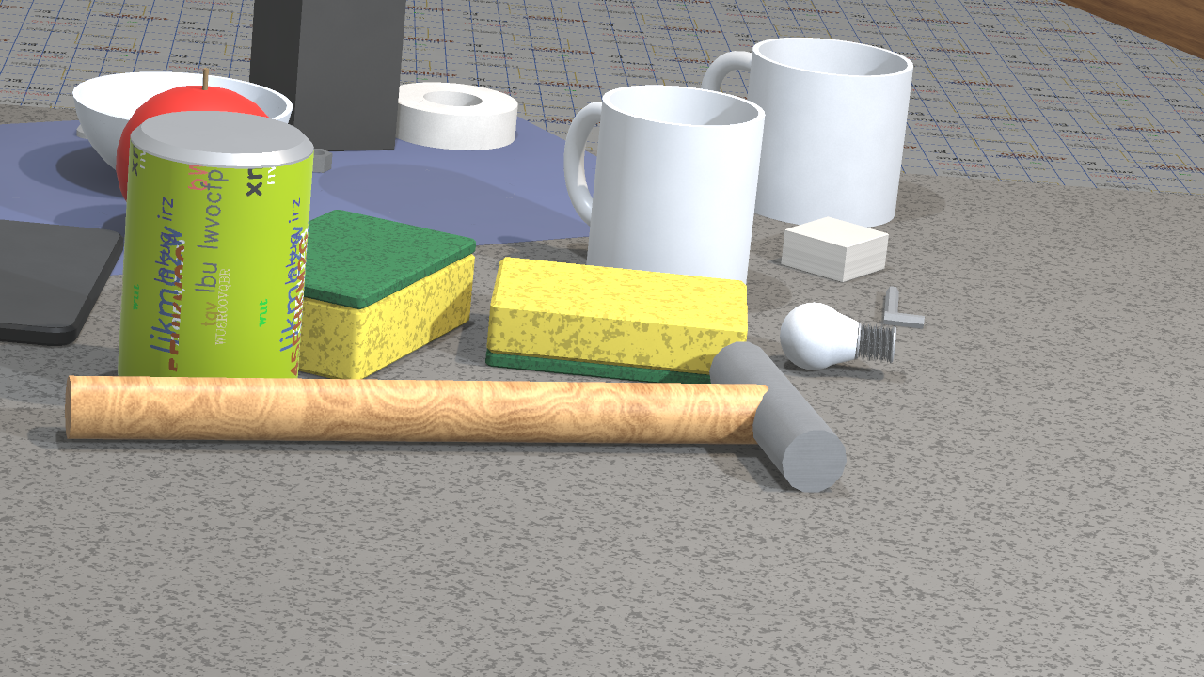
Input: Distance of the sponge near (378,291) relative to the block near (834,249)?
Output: 0.30 m
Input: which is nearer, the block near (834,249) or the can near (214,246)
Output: The can
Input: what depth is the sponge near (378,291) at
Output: 1.44 m
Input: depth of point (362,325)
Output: 1.43 m
